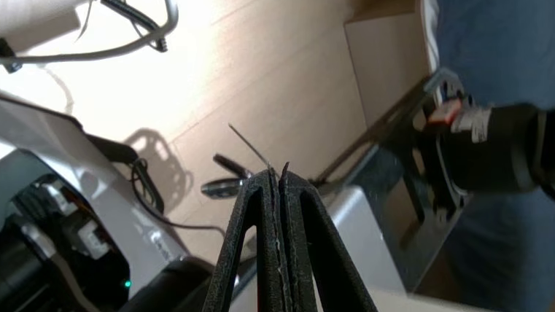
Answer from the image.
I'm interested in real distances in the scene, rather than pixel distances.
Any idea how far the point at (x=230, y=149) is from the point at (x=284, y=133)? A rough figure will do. 196 mm.
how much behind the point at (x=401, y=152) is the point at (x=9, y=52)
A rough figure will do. 366 mm.
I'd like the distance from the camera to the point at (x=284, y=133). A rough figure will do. 1302 mm.
